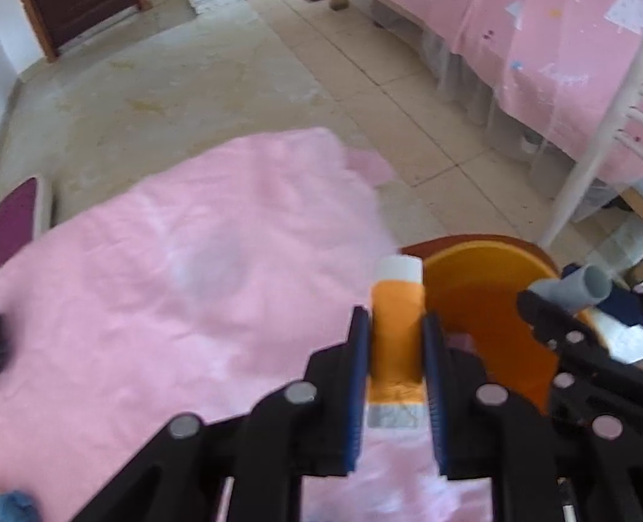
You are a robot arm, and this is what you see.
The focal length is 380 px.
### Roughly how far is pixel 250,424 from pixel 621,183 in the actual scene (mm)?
1048 mm

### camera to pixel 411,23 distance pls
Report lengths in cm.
133.1 cm

